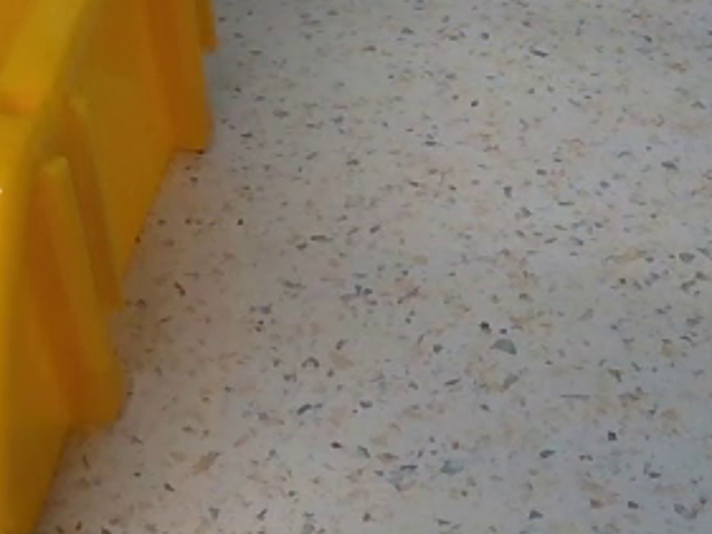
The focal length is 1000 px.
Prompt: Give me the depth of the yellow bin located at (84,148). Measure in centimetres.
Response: Approximately 16.9 centimetres.

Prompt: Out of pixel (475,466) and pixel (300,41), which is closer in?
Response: Pixel (475,466).

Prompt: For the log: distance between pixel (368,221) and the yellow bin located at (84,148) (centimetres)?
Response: Approximately 9.6 centimetres.

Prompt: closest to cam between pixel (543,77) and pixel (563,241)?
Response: Pixel (563,241).

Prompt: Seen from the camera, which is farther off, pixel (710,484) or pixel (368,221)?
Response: Pixel (368,221).

